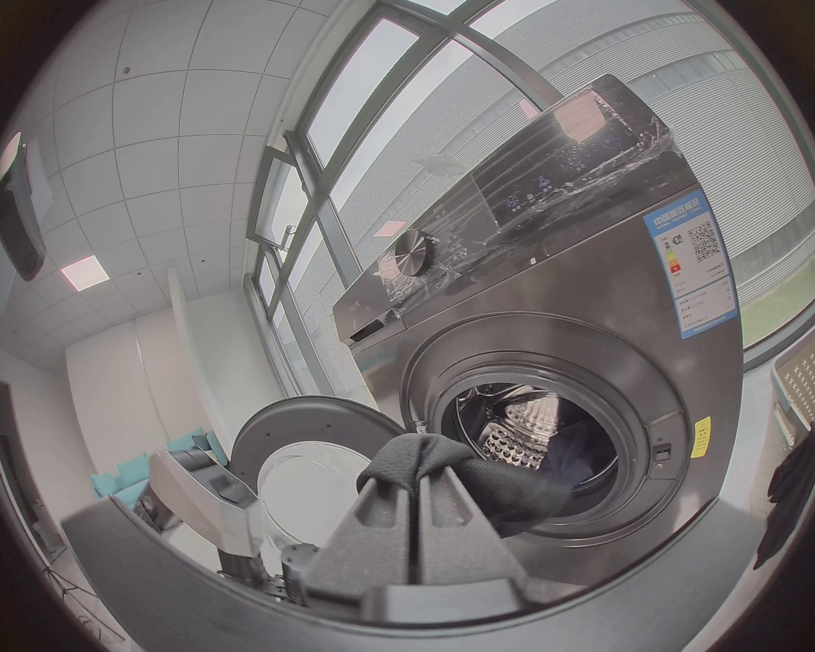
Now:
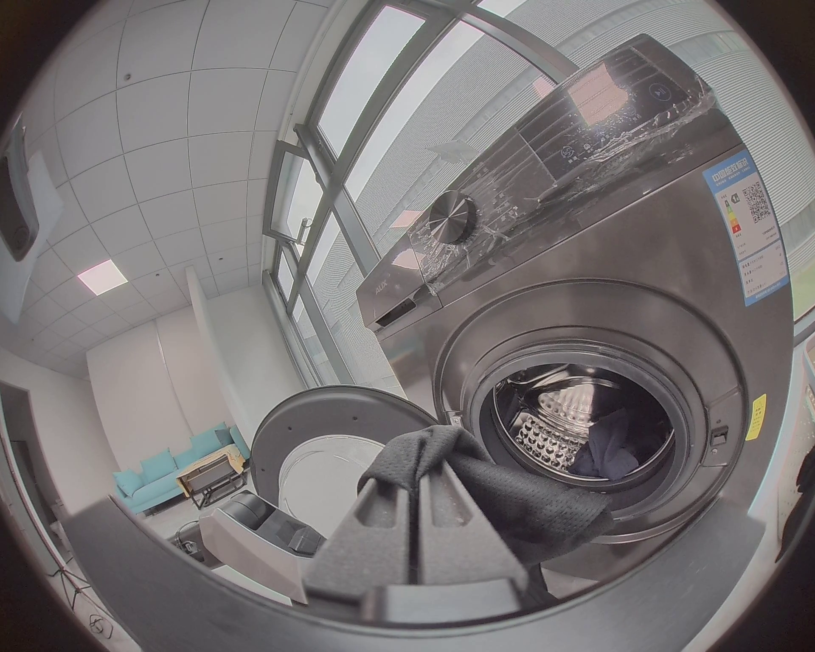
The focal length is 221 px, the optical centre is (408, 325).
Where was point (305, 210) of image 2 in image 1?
[289, 217]
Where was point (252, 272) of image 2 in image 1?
[234, 275]
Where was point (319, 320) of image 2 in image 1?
[299, 326]
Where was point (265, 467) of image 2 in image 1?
[245, 471]
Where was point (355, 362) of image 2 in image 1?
[333, 370]
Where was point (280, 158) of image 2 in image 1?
[268, 163]
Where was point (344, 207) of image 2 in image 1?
[328, 216]
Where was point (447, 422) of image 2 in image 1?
[414, 431]
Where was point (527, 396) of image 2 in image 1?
[495, 407]
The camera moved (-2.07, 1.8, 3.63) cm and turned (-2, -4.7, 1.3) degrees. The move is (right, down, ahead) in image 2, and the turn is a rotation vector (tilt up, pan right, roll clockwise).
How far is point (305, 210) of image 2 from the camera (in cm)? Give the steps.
Same point in image 1: (289, 217)
Lens distortion: too large to triangulate
Depth by eye: about 208.9 cm
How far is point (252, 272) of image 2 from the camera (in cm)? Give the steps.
Same point in image 1: (234, 275)
Lens distortion: too large to triangulate
Depth by eye: about 329.8 cm
